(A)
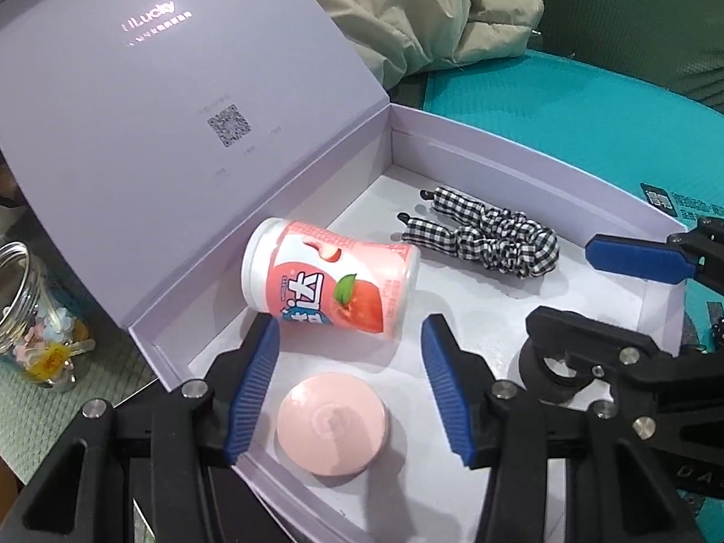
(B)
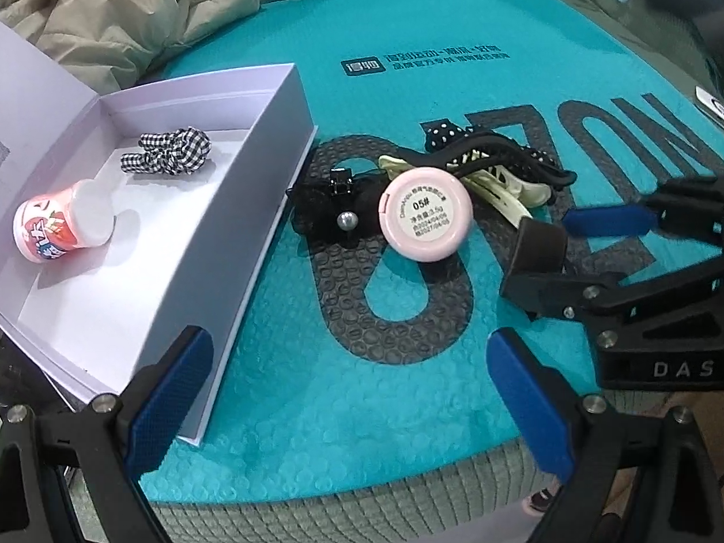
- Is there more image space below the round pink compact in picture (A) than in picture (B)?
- no
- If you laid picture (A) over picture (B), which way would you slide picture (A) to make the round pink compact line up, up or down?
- up
